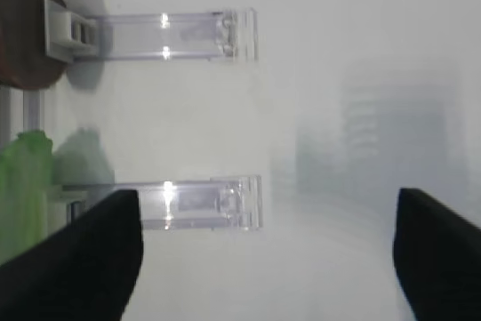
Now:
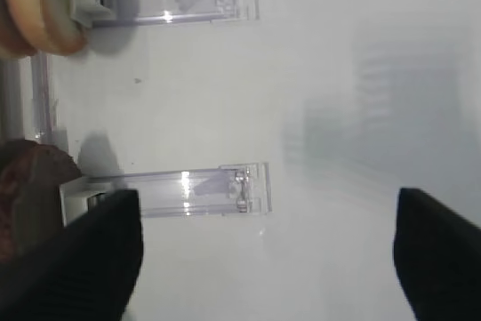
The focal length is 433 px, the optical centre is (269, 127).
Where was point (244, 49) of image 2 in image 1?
out of view
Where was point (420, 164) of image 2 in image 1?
[410, 18]
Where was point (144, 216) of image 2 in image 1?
[129, 60]
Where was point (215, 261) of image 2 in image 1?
[200, 109]
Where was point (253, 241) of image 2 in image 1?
[240, 90]
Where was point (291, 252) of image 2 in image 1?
[277, 103]
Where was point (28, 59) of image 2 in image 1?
out of view
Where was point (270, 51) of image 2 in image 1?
out of view
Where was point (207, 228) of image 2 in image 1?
[193, 75]
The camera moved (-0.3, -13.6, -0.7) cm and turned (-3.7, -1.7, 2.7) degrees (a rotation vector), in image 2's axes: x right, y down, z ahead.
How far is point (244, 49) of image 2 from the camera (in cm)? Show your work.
In image 1: out of view, so can't triangulate
Depth ≈ 32.8 cm
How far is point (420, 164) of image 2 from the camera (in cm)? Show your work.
In image 1: (410, 18)
Lens distortion: small
Without the rotation = (410, 18) rotated by (3.7, 1.7, -2.7) degrees = (421, -21)
Disparity in y = -21 - 164 = -185 px
Pixels from centre = -21 - 127 = -148 px
Depth = (focal length × move down - pixels from centre × move ahead) / disparity = (433 × (-13.6) - (-148) × (-0.7)) / (-185) = (-5888.8 - 103.6) / (-185) = -5992.4 / (-185) = 32.4 cm
